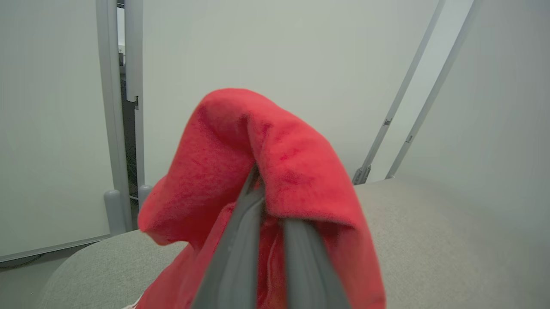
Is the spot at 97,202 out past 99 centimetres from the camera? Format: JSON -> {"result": false}
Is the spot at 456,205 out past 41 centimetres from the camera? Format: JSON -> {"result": true}
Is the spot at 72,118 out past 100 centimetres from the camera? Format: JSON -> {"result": false}
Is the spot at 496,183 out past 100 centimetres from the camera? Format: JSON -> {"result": false}
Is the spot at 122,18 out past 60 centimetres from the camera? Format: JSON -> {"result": false}
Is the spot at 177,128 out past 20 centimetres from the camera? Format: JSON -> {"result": true}
